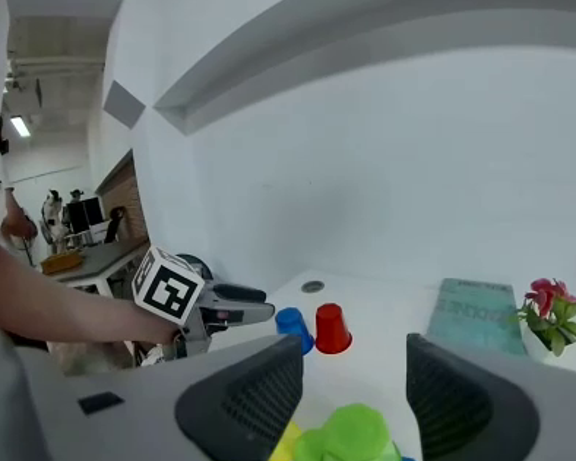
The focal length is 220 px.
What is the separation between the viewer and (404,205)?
0.475m

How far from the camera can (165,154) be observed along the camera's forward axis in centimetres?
105.7

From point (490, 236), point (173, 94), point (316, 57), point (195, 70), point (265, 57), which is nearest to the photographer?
point (490, 236)

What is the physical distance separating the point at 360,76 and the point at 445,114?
228mm

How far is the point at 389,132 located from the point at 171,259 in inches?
19.31

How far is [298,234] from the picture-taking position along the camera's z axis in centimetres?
74.2

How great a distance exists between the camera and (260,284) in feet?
3.241

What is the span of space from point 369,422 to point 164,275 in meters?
0.262

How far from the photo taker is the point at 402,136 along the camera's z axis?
0.431m

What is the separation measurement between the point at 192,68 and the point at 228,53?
14.8 cm

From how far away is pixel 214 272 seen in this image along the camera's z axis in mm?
1269

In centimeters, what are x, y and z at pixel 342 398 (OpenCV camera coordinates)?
(6.8, 25.8, 28.4)

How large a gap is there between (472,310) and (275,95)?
0.778 meters

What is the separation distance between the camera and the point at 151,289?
26.2 centimetres

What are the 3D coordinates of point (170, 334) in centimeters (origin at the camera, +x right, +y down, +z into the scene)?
(-17.0, 14.1, 29.7)

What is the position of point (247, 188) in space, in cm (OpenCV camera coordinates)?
(-15.4, -15.8, 85.3)

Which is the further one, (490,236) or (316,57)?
(316,57)

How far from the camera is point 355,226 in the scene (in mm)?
584

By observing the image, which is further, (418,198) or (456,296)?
(418,198)

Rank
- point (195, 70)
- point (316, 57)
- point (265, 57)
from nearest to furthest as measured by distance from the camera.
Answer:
point (316, 57)
point (265, 57)
point (195, 70)

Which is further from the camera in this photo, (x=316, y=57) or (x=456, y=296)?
(x=316, y=57)

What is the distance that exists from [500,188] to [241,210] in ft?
2.822

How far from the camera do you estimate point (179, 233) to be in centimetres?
115.1
